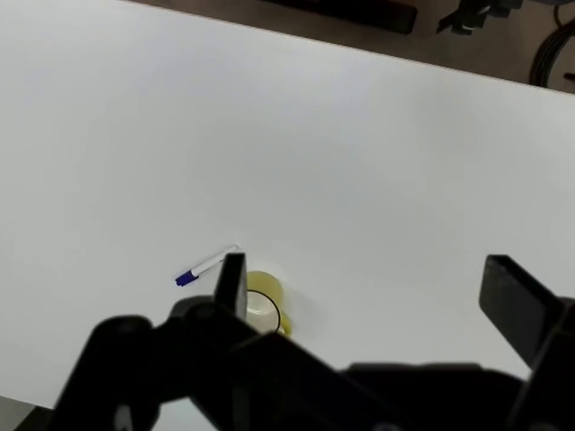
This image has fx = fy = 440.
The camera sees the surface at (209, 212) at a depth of 0.746 m.
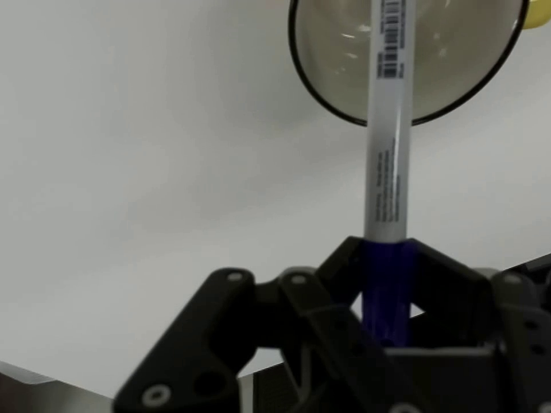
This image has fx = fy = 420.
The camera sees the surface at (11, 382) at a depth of 1.329 m.
